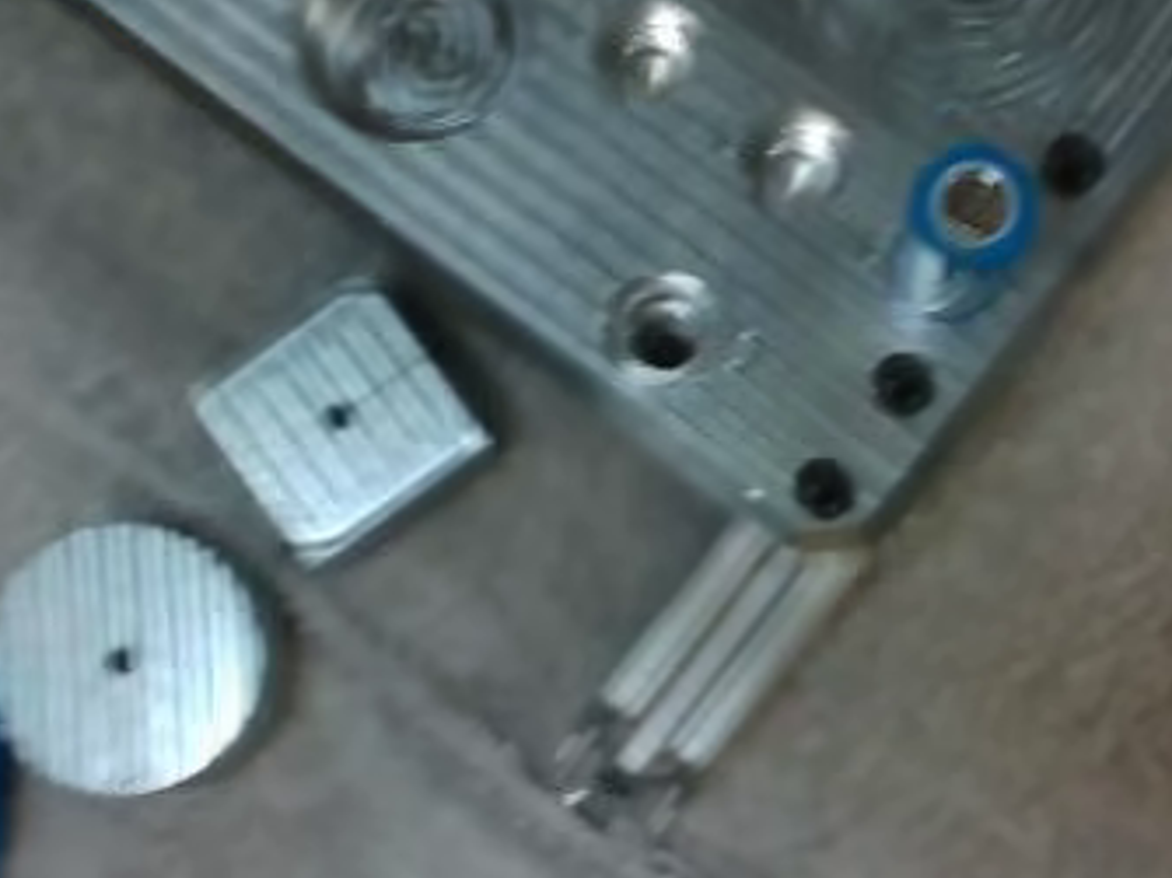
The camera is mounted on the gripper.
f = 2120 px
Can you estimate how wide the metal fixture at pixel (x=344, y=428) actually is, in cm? 4
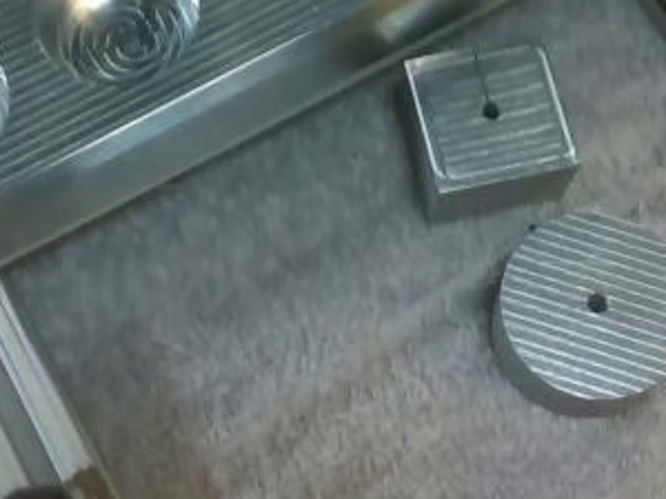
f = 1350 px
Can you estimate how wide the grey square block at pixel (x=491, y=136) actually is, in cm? 4
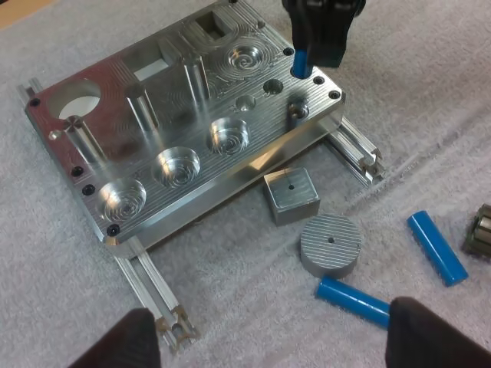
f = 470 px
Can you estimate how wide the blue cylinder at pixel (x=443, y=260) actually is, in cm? 2
